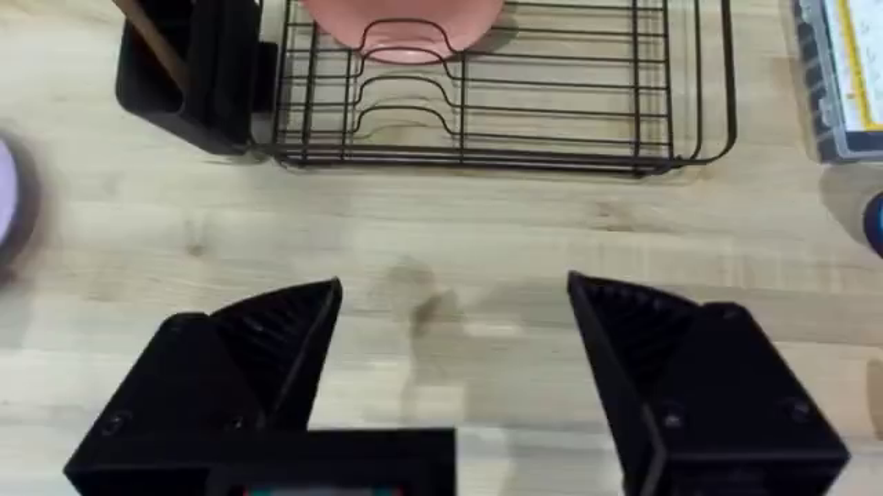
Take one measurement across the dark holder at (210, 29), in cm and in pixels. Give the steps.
Actual size ≈ 12.4 cm
Edge pixels: (119, 67), (272, 80)
Size in pixels = √((272 - 119)² + (80 - 67)²) = 154 px
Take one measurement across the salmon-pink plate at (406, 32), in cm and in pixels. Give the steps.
Actual size ≈ 14.6 cm
Edge pixels: (326, 31), (487, 31)
Size in pixels = 487 - 326 = 161 px
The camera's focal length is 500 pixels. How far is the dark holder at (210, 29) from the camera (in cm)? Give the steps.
Depth = focal length · actual size / size in pixels = 500 · 12.4 / 154 = 40.3 cm
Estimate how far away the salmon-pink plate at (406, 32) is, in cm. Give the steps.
Depth = focal length · actual size / size in pixels = 500 · 14.6 / 161 = 45.3 cm
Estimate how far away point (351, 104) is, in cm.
48.4
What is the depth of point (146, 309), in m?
0.457
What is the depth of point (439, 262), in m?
0.465
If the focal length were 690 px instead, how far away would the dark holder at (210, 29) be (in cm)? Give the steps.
Depth = focal length · actual size / size in pixels = 690 · 12.4 / 154 = 55.6 cm
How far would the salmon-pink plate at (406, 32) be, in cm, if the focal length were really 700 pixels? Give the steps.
Depth = focal length · actual size / size in pixels = 700 · 14.6 / 161 = 63.5 cm
